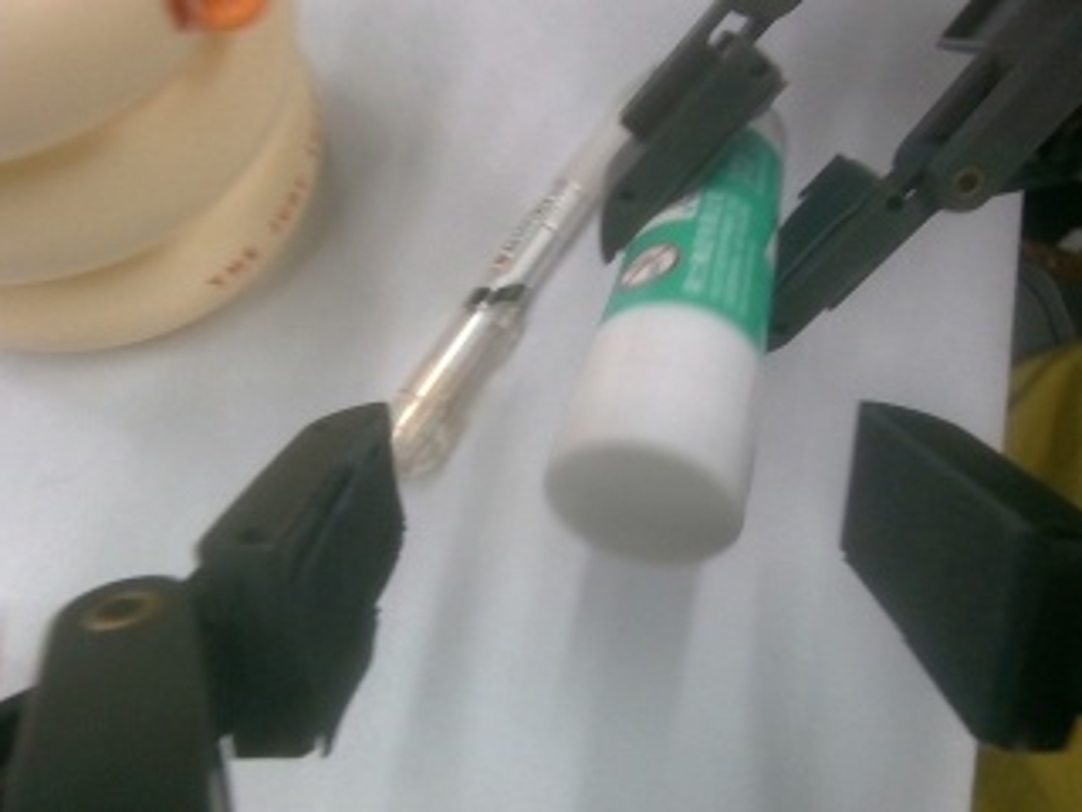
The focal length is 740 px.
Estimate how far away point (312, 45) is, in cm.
19.5
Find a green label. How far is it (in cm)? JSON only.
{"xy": [698, 255], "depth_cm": 11.3}
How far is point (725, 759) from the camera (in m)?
0.16
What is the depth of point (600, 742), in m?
0.16
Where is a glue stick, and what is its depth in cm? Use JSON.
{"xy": [647, 471], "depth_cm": 9.8}
